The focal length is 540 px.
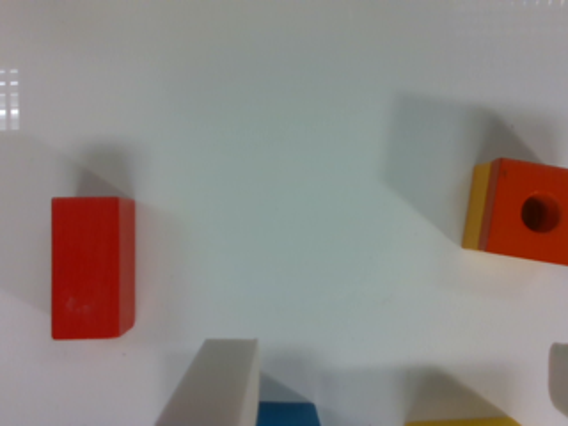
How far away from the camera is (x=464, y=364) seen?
0.255m

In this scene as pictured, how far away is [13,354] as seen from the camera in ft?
0.842

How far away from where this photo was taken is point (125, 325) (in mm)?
240

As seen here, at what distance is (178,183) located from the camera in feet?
0.842

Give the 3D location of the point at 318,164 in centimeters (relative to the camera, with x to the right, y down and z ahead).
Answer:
(1.6, -2.2, 25.6)

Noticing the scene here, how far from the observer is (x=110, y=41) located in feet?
0.843

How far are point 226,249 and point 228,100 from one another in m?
0.070

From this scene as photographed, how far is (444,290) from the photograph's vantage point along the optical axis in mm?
256

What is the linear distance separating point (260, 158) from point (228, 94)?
0.110ft

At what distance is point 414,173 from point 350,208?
0.034 metres

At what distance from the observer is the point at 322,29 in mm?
257

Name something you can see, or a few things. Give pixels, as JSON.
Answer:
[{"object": "yellow block", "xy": [462, 421]}]

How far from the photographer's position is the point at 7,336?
0.257m

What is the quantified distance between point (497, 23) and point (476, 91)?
0.033m

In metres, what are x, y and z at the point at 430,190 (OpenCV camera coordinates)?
(0.068, -0.010, 0.256)
